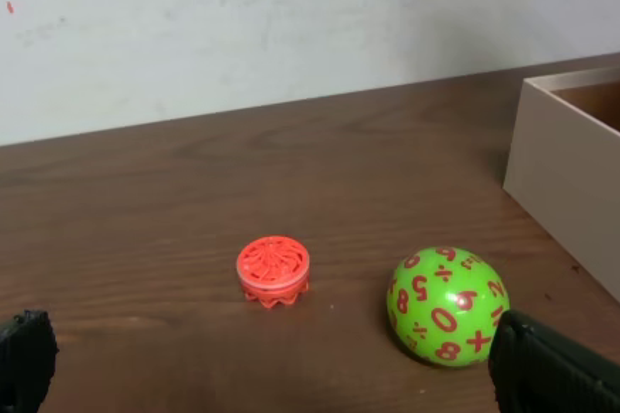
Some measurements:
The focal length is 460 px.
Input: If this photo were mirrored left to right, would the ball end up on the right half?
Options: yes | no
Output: no
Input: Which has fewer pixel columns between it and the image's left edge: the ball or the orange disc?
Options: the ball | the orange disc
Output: the orange disc
